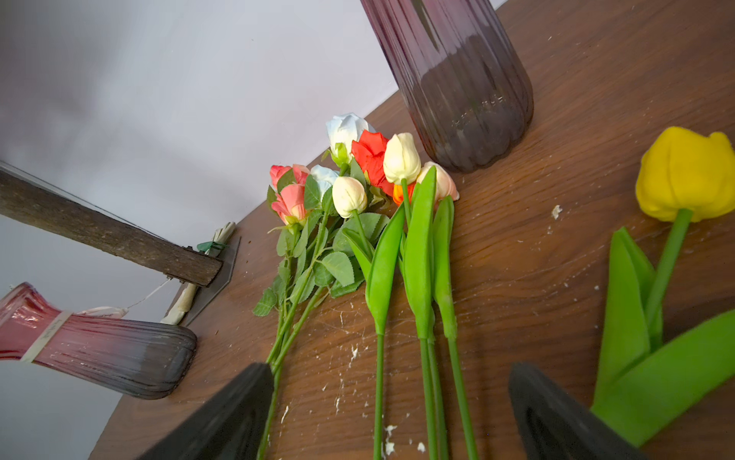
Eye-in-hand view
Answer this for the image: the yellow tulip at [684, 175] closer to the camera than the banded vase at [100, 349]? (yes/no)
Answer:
yes
